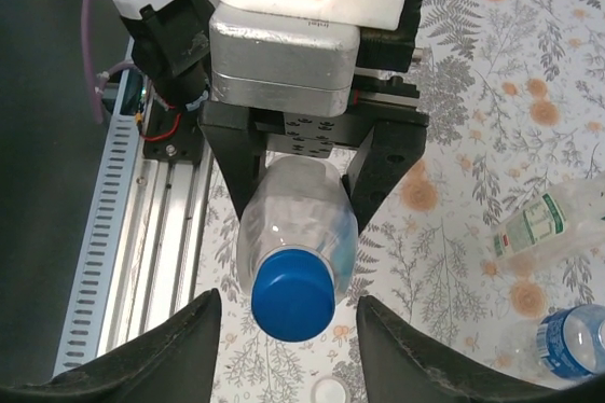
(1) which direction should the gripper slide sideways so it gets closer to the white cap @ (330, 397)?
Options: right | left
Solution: right
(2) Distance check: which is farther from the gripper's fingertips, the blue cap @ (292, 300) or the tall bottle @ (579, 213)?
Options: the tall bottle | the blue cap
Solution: the tall bottle
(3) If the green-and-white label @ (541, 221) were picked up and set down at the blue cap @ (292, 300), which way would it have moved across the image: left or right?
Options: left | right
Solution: left
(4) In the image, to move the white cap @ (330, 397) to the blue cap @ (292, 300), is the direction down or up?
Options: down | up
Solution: up
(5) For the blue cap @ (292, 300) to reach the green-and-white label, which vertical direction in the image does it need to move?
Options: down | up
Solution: up
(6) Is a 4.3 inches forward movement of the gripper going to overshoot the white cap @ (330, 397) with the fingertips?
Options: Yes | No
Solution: Yes
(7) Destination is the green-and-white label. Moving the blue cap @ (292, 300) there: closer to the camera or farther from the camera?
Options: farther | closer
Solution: farther
